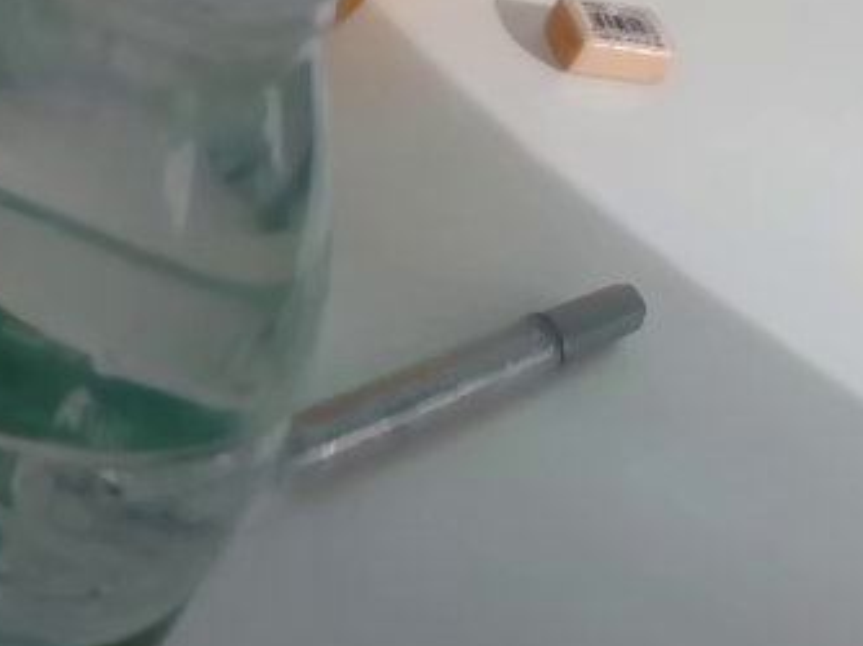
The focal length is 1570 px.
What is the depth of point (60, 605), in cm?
16.5
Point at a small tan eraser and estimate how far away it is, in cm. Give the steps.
Pixel: (605, 42)
Opposite edges: (545, 31), (670, 51)
Size in pixels = sqrt((670 - 545)**2 + (51 - 31)**2) = 127 px
Physical size ~ 3.5 cm
Depth = focal length * physical size / size in pixels = 1570 * 3.5 / 127 = 43.3 cm
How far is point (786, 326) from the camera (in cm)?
40.1
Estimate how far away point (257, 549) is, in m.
0.297
